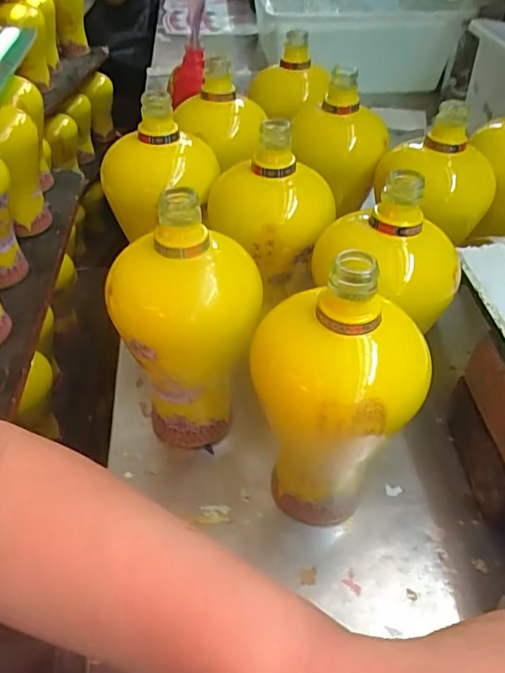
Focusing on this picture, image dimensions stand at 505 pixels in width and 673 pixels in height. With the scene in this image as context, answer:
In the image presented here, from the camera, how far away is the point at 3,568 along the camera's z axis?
0.841 feet

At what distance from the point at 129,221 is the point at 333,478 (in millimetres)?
302

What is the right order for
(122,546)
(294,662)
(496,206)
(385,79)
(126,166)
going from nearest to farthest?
(294,662) → (122,546) → (126,166) → (496,206) → (385,79)

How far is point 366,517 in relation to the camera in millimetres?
411

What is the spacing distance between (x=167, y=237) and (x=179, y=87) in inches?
19.34

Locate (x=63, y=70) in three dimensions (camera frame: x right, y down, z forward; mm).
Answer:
(-380, -534, 1088)

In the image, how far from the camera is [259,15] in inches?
41.02

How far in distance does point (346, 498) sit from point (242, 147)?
359mm

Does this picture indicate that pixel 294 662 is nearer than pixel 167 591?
Yes

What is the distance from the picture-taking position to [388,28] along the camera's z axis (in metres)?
0.845

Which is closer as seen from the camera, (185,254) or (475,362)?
(185,254)

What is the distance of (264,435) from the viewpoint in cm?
45.6

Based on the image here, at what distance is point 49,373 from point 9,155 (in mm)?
296

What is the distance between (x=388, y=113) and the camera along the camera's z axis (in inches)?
35.11

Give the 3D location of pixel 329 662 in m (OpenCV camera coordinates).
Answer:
(0.027, 0.115, 0.191)

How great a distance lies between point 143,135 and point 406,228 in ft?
0.783

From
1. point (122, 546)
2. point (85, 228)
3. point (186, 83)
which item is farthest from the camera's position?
point (85, 228)

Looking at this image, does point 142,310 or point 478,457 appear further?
point 478,457

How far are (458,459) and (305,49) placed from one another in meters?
0.457

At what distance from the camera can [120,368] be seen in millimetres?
513

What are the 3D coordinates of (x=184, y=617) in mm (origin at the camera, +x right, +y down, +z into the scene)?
(-27, 112, 216)

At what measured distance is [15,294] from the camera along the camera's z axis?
2.278 feet

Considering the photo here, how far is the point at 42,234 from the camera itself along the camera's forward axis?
77.7 cm
